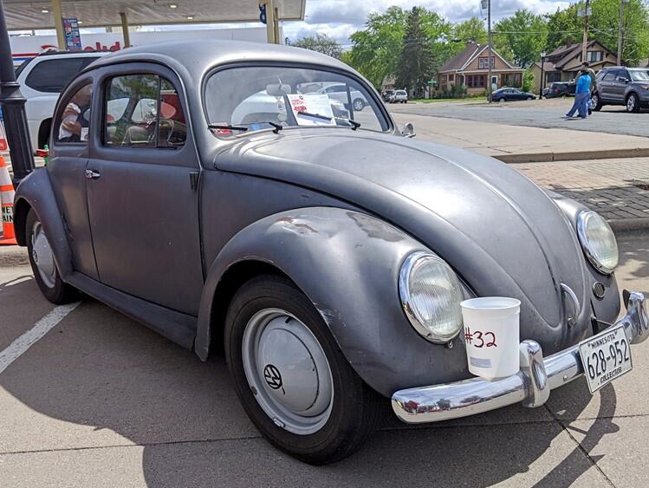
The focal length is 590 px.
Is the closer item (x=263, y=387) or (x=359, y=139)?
(x=263, y=387)

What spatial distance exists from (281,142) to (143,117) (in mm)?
893

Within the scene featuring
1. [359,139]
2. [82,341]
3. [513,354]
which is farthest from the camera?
[82,341]

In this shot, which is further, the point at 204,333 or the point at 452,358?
the point at 204,333

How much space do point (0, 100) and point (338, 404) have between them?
5.39 metres

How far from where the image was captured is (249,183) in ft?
8.89

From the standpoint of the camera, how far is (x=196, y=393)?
3031 millimetres

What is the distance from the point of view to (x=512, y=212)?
98.9 inches

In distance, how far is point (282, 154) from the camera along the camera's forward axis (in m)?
2.80

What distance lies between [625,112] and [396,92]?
51475 millimetres

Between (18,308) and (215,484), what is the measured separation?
2.89 m

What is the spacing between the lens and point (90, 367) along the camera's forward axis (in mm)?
3392

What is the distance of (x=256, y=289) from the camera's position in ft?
7.84

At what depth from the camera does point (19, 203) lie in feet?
14.8

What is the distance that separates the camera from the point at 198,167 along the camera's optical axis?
292cm

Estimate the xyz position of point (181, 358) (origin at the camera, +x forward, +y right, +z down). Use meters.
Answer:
(3.45, -0.84, 0.67)

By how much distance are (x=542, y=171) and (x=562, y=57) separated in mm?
75526

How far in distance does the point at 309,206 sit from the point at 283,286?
407mm

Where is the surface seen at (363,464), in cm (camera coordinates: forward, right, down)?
(238, 16, 89)

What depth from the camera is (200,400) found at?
2.95 m

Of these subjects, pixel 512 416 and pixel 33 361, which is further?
pixel 33 361

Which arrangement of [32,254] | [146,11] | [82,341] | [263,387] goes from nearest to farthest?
1. [263,387]
2. [82,341]
3. [32,254]
4. [146,11]

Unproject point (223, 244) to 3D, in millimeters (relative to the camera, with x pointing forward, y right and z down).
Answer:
(2793, -476, 0)
